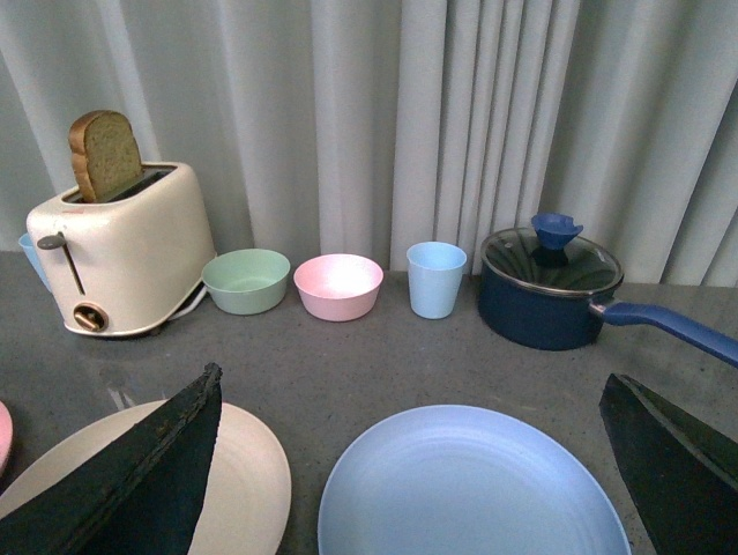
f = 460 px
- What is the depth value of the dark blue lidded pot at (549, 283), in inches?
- About 20.3 in
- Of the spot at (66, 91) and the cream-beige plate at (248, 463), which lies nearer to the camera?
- The cream-beige plate at (248, 463)
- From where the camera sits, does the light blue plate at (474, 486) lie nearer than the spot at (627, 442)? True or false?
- False
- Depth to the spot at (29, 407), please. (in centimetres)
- About 46.3 cm
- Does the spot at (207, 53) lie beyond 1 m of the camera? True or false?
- False
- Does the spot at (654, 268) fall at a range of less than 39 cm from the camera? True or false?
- False
